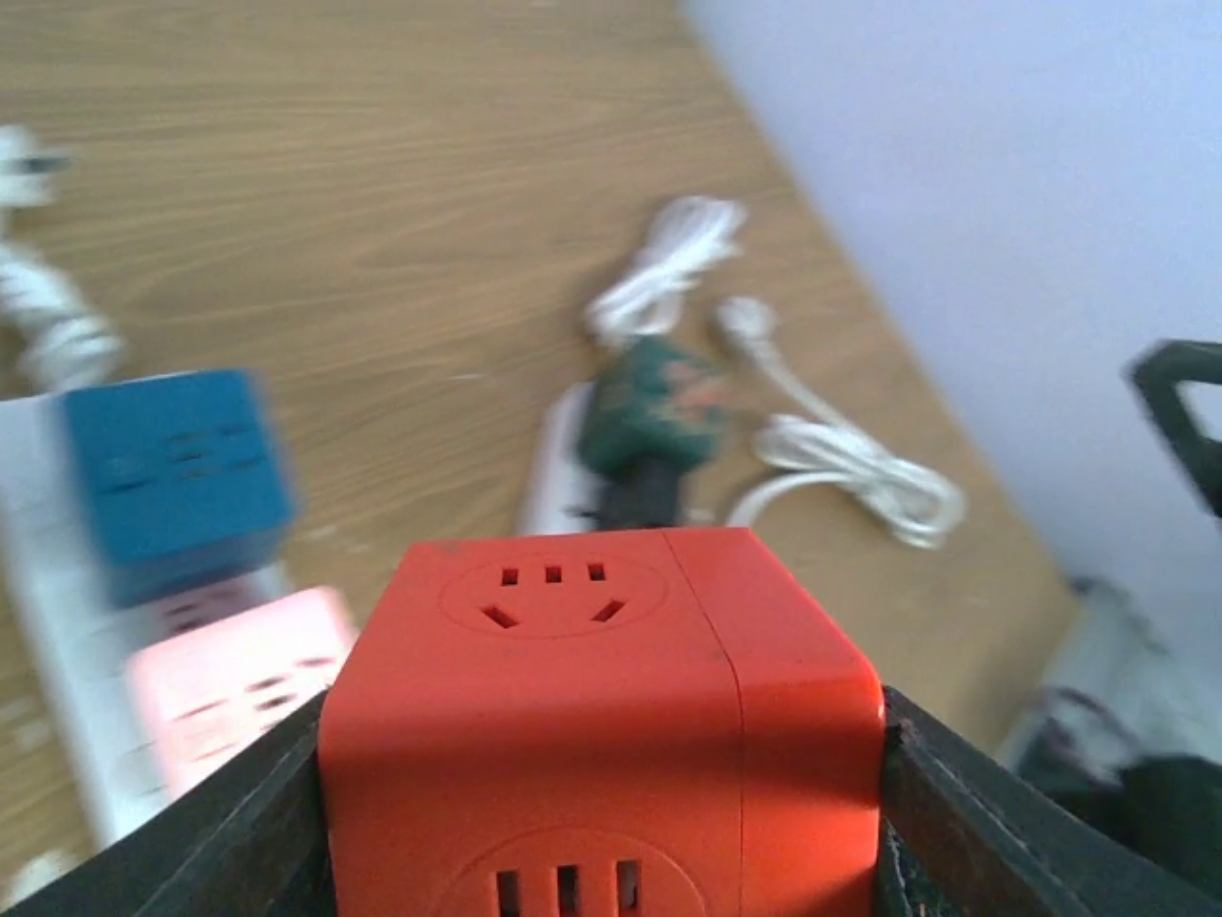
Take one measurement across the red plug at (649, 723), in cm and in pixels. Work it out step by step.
Actual span: about 5.7 cm
Edge pixels: (321, 723), (883, 723)
Span in the image = 883 - 321 = 562 px
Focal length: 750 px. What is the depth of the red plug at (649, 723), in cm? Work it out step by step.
Distance from the camera = focal length * actual span / span in the image = 750 * 5.7 / 562 = 7.6 cm
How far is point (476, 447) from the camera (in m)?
0.401
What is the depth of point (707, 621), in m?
0.090
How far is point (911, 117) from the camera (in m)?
0.664
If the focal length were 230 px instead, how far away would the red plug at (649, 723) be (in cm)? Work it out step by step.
Distance from the camera = focal length * actual span / span in the image = 230 * 5.7 / 562 = 2.3 cm
